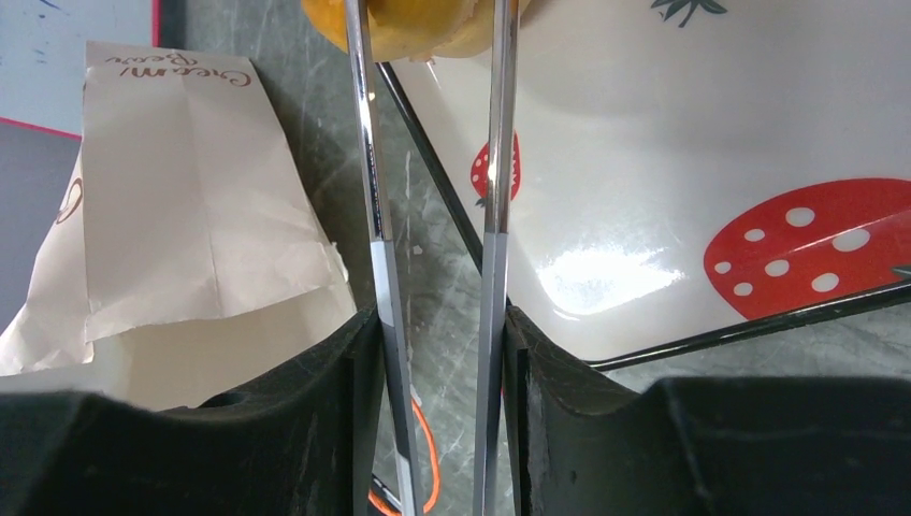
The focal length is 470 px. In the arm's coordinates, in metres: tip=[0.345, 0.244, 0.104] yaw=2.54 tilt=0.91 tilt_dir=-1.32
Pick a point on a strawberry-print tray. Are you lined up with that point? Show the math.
Strawberry-print tray: at (710, 226)
Spot straight below the gripper: (592, 250)
Gap right in the image: about 0.047 m
Gap up in the image: about 0.019 m
Image right, in the arm's axes = (cos(yaw), sin(yaw)) = (cos(2.54), sin(2.54)) = (-0.824, 0.566)
Image up, in the arm's axes = (-sin(yaw), cos(yaw)) = (-0.566, -0.824)
Move = gap right * image right + gap up * image up = 0.047 * (-0.824, 0.566) + 0.019 * (-0.566, -0.824) = (-0.049, 0.011) m
New position = tip + move = (0.345, 0.244) + (-0.049, 0.011) = (0.296, 0.255) m
Distance to move = sqrt((-0.049)^2 + 0.011^2) = 0.050 m
Lined up (within 0.02 m)? 0.050 >= 0.02, so no
